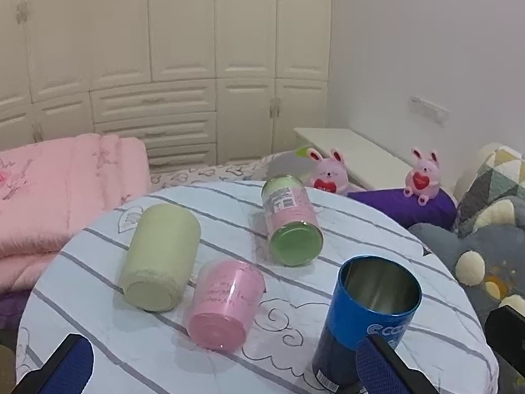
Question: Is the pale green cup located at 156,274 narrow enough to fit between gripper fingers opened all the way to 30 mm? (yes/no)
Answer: No.

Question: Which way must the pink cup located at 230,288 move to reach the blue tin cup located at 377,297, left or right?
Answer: Right.

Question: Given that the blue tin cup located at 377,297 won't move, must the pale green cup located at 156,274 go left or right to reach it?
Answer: Right.

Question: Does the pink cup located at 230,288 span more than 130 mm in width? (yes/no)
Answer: No.

